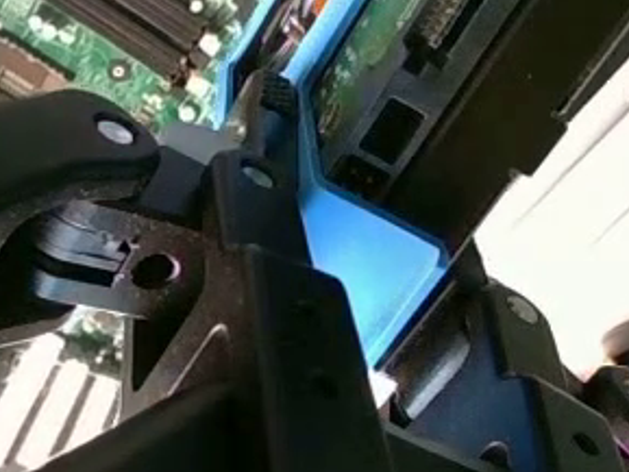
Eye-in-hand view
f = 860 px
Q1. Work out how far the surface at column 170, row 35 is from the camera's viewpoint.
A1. Depth: 0.402 m.

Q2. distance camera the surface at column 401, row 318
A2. I'd estimate 0.136 m.

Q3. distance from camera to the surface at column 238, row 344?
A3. Maybe 0.088 m.

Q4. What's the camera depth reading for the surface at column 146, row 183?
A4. I'd estimate 0.111 m.

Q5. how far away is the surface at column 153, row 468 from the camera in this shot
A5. Its depth is about 0.073 m.

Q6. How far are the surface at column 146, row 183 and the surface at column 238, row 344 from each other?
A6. Looks like 0.032 m.

